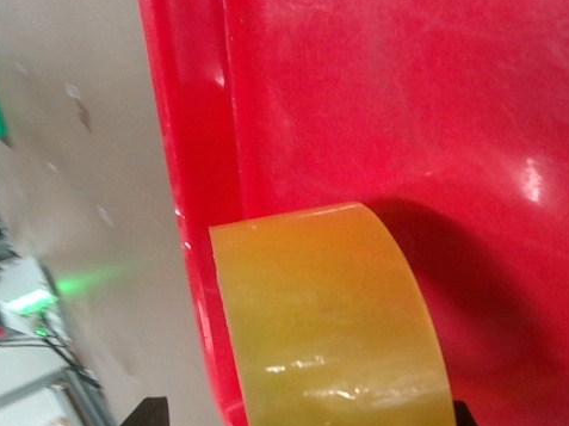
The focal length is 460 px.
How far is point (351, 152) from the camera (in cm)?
17.5
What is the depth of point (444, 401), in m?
0.115
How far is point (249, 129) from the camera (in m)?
0.223
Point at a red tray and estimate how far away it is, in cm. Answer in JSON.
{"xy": [519, 106], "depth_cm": 12.1}
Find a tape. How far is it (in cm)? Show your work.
Pixel: (346, 393)
Endpoints: (242, 392), (439, 350)
Size in pixels = √((439 - 242)² + (392 - 350)²) = 201 px
True size ≈ 5.0 cm
Depth = focal length · true size / size in pixels = 460 · 5.0 / 201 = 11.4 cm
